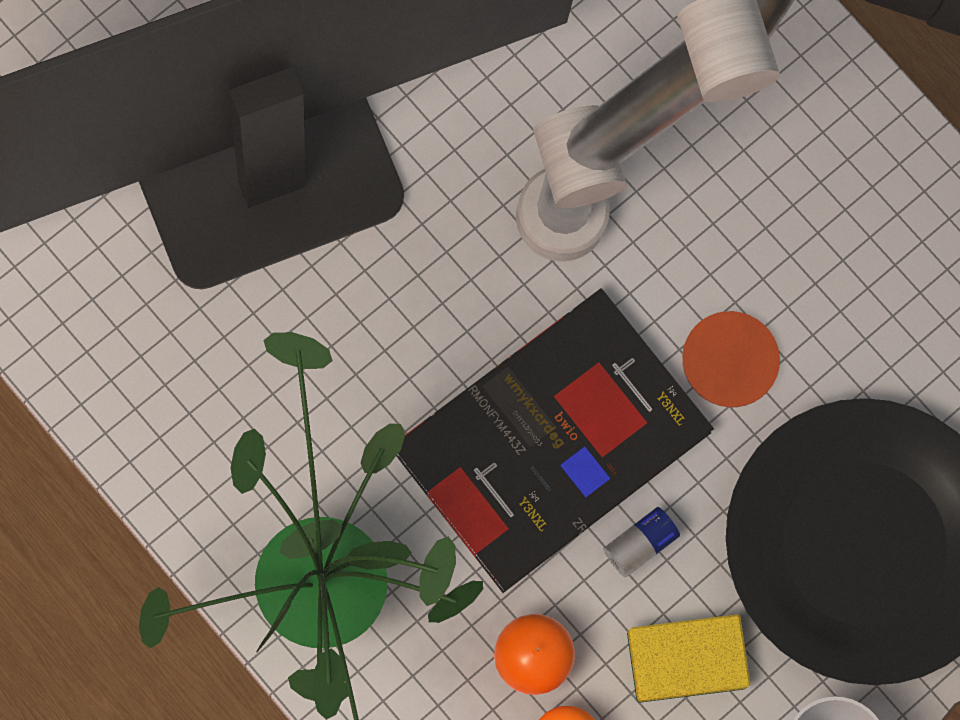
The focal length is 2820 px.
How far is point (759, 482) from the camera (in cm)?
249.6
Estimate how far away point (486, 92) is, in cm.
258.0
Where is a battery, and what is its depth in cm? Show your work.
Location: (641, 542)
Edge pixels: (612, 564), (670, 520)
Size in the image = √((670 − 612)² + (564 − 520)²) = 73 px
Actual size ≈ 6.5 cm
Distance = focal length × actual size ÷ size in the image = 2820 × 6.5 ÷ 73 = 251.1 cm
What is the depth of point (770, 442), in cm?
249.8
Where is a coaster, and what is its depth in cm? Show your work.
Location: (731, 359)
Edge pixels: (682, 359), (779, 359)
Size in the image = 779 − 682 = 97 px
Actual size ≈ 8.8 cm
Distance = focal length × actual size ÷ size in the image = 2820 × 8.8 ÷ 97 = 255.8 cm
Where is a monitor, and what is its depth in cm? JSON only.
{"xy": [246, 104], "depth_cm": 227.3}
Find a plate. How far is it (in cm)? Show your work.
Location: (853, 541)
Edge pixels: (842, 400), (842, 680)
Size in the image = 680 − 400 = 280 px
Actual size ≈ 24.9 cm
Distance = focal length × actual size ÷ size in the image = 2820 × 24.9 ÷ 280 = 250.8 cm
